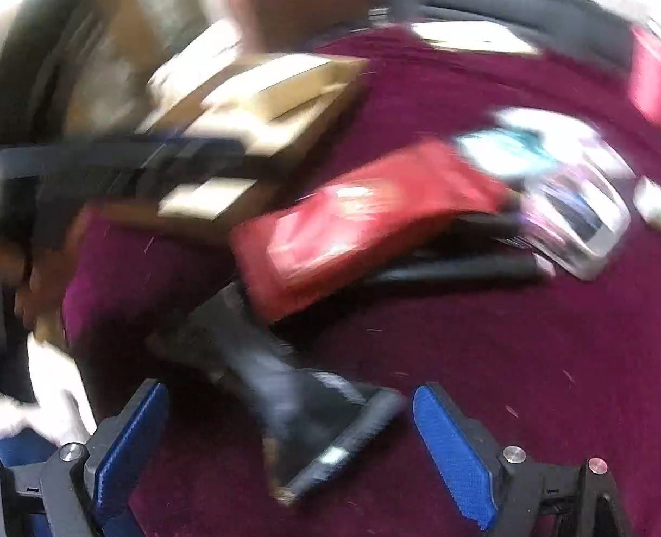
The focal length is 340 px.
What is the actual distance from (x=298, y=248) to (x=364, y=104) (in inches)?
10.65

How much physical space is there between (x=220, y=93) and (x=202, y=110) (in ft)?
0.125

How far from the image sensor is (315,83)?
0.366 meters

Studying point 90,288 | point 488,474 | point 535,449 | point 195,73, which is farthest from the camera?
point 195,73

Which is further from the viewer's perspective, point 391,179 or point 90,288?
point 90,288

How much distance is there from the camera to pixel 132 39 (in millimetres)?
2085

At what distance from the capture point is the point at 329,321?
21.0cm

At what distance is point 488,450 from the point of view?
7.2 cm

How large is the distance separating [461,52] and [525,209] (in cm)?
43.3

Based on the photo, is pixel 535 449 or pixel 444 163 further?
pixel 444 163

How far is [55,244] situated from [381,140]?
0.295m

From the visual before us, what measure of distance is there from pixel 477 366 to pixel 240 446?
146 millimetres

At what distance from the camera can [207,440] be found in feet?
0.569

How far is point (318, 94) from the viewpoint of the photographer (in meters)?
0.380

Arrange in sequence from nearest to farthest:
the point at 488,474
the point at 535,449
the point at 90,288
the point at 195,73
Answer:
the point at 488,474, the point at 535,449, the point at 90,288, the point at 195,73

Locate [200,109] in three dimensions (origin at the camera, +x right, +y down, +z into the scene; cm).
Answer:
(-17.4, -22.6, 40.3)

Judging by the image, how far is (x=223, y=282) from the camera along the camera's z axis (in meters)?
0.243

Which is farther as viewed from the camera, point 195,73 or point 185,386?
point 195,73

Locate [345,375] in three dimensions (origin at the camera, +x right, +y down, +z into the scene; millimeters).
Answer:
(10, 62, 187)

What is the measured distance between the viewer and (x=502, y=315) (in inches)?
7.55

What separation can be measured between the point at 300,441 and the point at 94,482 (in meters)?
0.106

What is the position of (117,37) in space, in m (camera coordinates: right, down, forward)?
(-1.781, -2.117, 1.967)

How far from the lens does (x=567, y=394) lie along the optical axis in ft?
0.500
